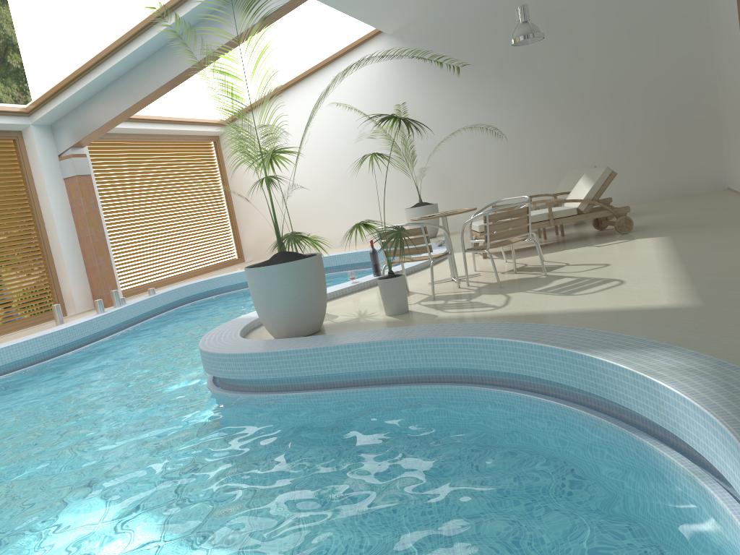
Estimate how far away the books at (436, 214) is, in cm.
668.6
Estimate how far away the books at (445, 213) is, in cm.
664.6
